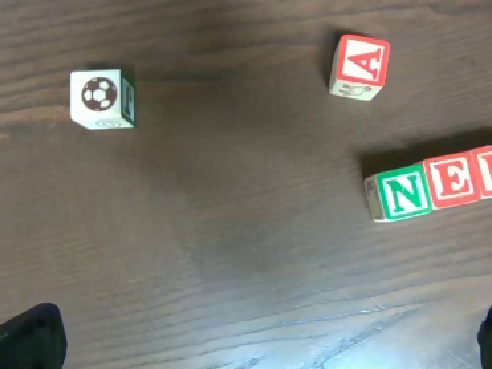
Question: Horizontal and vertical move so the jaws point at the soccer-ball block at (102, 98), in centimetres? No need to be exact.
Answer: 10 centimetres to the left, 0 centimetres up

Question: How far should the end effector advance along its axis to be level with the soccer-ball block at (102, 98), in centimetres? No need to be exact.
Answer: 18 centimetres

